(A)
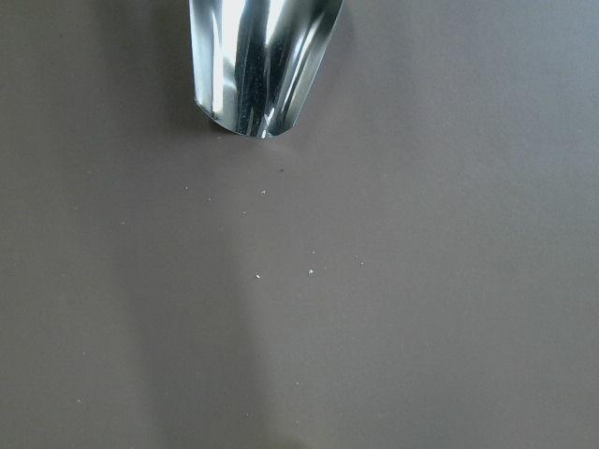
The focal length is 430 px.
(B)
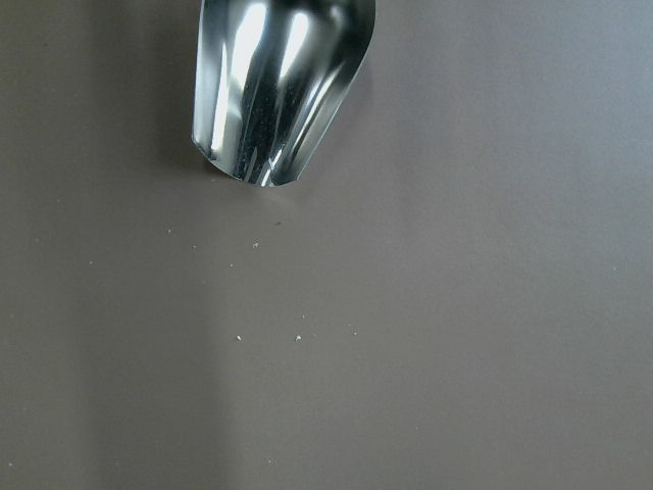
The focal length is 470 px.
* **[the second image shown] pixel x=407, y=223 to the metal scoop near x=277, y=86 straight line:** 0.120 m
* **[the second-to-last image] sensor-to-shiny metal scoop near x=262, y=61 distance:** 0.285 m
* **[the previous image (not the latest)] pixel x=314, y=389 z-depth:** 0.331 m
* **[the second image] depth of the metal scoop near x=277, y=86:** 0.281 m
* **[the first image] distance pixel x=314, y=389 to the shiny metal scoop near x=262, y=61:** 0.241 m
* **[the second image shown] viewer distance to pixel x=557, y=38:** 0.310 m
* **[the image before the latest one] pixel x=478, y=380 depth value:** 0.327 m
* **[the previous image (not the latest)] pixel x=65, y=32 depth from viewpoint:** 0.305 m
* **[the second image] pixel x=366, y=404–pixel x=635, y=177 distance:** 0.239 m
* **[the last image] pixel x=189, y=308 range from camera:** 0.309 m
